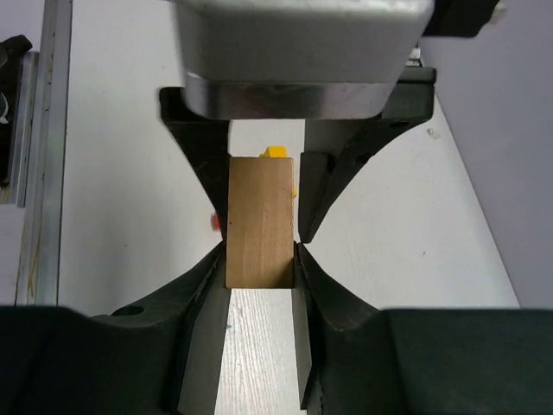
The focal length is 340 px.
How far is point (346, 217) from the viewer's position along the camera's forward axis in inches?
21.42

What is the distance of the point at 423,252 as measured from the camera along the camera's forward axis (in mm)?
564

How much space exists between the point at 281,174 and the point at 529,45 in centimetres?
65.1

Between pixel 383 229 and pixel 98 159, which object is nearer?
pixel 98 159

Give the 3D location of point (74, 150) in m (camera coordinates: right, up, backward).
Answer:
(-0.273, 0.084, -0.453)

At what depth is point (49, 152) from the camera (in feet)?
1.487

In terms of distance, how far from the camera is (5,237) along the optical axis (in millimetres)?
385

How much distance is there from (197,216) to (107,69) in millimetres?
274

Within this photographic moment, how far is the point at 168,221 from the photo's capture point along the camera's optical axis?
455 millimetres

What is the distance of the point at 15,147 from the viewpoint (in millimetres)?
428

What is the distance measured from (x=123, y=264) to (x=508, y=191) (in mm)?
641

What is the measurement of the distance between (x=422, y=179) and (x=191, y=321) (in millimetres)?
631

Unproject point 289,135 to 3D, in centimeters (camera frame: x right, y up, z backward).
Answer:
(2.1, 13.0, -57.2)

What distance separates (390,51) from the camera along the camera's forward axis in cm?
5.9

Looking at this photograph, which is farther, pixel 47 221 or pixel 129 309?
pixel 47 221

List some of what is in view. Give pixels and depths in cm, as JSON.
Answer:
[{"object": "tan block", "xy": [259, 221], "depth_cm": 12.7}]

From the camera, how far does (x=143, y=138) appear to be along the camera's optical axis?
49.0cm

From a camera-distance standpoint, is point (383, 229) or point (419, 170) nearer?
point (383, 229)
